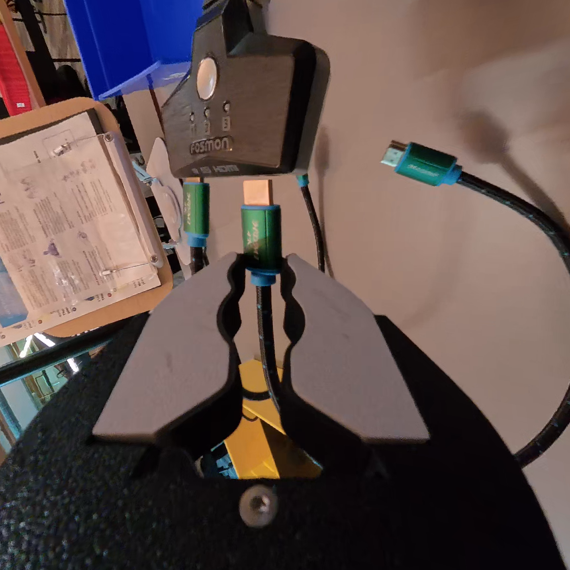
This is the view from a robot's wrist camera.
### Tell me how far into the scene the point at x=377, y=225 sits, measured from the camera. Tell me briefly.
The point at x=377, y=225 sits about 28.0 centimeters away.

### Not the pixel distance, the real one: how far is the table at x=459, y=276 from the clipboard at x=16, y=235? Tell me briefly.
Roughly 59.7 centimeters.

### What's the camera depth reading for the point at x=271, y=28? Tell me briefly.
Around 29.3 centimeters.

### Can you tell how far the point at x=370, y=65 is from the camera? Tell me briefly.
About 23.6 centimeters from the camera.

